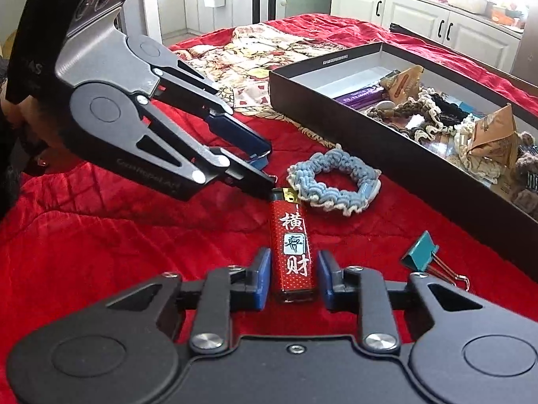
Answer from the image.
teleop here, will the light blue scrunchie fit between the pads at 90mm open? Return a boolean.
Answer: True
Out of the black box and the red quilted cloth, which one is the farther away?
Answer: The black box, it's more distant.
Let's figure out how wide the red lighter is.
Answer: 19mm or so.
what's the real distance the black box at pixel x=302, y=88 to the red quilted cloth at pixel x=84, y=233
Answer: Around 216mm, point to point.
Which has the larger depth value, the red lighter or the light blue scrunchie?
Answer: The light blue scrunchie is the farther one.
